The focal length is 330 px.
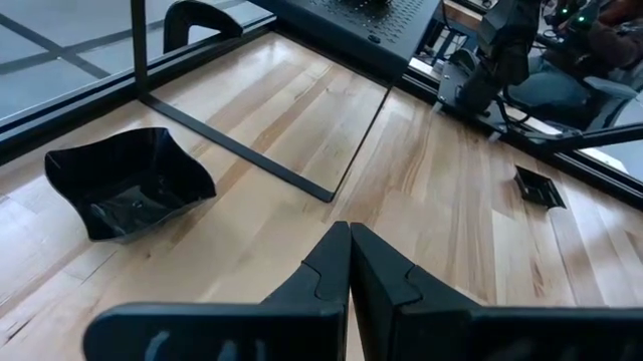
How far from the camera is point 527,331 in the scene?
36 millimetres

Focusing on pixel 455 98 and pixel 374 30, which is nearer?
pixel 374 30

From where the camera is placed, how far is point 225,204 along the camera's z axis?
0.280 meters

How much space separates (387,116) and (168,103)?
0.293 meters

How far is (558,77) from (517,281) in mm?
1796

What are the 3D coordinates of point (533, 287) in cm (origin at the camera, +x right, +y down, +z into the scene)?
(21.7, 10.8, 33.3)

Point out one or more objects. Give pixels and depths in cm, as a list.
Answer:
- wavy-edged plate (130, 186): 25.9 cm

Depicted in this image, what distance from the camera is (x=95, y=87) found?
298mm

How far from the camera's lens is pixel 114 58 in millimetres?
1741

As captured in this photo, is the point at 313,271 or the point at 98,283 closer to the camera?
the point at 313,271

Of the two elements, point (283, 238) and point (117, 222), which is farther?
point (283, 238)

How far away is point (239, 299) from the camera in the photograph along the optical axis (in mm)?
229

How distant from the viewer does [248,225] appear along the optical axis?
10.76 inches

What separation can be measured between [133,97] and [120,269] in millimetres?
192

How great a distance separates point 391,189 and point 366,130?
0.103 metres

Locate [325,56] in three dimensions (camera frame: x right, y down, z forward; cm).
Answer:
(0.2, -21.7, 55.5)

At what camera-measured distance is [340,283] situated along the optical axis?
0.065 meters

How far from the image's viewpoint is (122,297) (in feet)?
0.673
